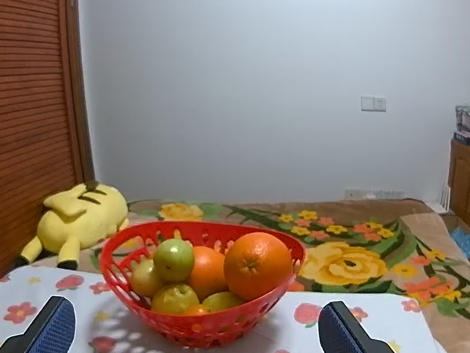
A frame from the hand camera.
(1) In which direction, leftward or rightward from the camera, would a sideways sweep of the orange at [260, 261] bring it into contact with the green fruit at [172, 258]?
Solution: Leftward.
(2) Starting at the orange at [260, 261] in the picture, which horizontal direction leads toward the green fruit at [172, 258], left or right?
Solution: Left.
